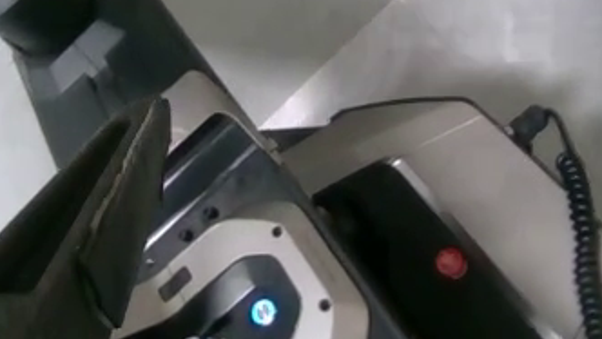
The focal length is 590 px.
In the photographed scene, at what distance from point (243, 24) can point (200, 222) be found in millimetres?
458

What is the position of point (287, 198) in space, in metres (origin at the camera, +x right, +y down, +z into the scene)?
(-0.008, 0.020, 0.436)

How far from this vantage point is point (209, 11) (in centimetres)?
80.2

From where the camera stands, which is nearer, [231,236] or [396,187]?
[231,236]

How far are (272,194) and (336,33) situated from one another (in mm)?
559

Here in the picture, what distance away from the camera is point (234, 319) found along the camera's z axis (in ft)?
1.353

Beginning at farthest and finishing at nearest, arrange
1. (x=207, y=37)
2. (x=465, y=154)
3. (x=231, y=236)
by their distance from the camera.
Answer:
(x=207, y=37) → (x=465, y=154) → (x=231, y=236)

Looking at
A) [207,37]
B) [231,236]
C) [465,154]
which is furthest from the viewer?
[207,37]

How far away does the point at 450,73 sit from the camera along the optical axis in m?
0.886

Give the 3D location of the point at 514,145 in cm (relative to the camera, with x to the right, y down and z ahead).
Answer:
(21.3, -2.4, 57.4)

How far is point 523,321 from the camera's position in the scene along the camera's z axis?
0.537m

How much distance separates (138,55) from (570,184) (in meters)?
0.407

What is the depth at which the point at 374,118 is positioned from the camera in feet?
2.184

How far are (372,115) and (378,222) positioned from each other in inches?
4.87

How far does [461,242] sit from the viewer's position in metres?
0.580

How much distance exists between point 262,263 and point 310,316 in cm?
5.2

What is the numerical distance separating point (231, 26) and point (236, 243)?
48.6 centimetres

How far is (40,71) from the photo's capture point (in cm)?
55.4

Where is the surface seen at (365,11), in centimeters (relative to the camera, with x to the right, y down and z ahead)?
(10.5, -25.4, 93.2)

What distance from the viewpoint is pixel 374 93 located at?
96.4 cm

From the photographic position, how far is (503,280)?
1.811 feet

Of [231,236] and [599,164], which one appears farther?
[599,164]
